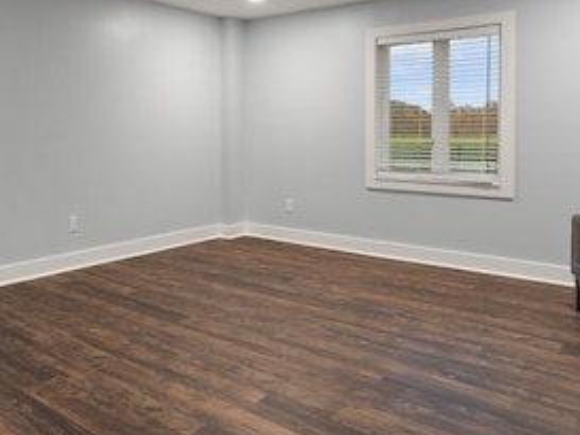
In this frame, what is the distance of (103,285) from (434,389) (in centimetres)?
261

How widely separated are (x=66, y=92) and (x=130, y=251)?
1740mm

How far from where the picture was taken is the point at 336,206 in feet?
20.6

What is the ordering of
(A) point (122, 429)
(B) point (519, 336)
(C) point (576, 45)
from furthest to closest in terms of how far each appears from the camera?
(C) point (576, 45) > (B) point (519, 336) > (A) point (122, 429)

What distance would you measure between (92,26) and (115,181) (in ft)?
4.99

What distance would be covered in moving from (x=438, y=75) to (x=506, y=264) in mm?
1805

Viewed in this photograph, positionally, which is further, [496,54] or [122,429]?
[496,54]

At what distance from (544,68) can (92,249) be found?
13.9 ft

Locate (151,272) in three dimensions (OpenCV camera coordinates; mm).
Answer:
(-1249, 481, 4989)

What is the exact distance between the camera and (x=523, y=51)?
5.21 meters

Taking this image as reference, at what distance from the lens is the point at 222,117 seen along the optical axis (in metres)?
6.61

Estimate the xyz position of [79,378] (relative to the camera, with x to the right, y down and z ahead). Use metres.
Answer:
(-1.07, 0.81, 2.83)

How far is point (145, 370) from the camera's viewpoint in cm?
300

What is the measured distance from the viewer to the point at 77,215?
16.3 feet

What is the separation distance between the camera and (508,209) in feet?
17.8

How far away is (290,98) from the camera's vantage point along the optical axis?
6.43 meters

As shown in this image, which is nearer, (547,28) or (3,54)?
(3,54)

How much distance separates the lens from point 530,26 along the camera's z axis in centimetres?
515

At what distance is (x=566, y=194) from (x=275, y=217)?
2861mm

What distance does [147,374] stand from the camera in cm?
295

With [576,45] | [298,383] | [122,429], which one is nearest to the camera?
[122,429]

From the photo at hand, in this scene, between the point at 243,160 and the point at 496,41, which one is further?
the point at 243,160

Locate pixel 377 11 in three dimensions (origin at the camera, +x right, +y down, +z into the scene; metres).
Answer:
(0.85, -2.11, 5.79)
